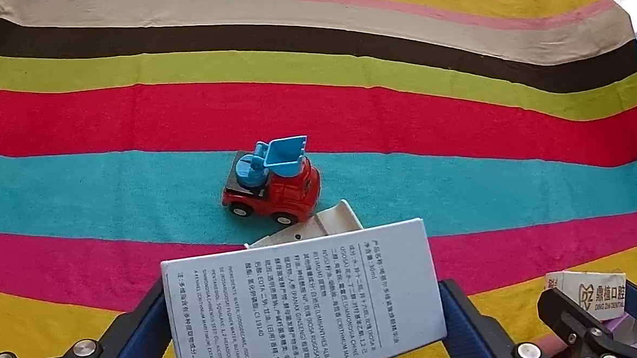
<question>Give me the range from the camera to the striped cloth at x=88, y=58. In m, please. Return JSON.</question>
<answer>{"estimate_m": 0.245}</answer>
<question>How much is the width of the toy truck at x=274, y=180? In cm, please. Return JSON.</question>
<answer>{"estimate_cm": 5.1}</answer>
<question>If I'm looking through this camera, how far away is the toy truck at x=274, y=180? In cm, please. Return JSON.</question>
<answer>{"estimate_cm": 17.5}</answer>
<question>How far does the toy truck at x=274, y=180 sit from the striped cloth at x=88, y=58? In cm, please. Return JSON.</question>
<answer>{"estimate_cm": 23.0}</answer>
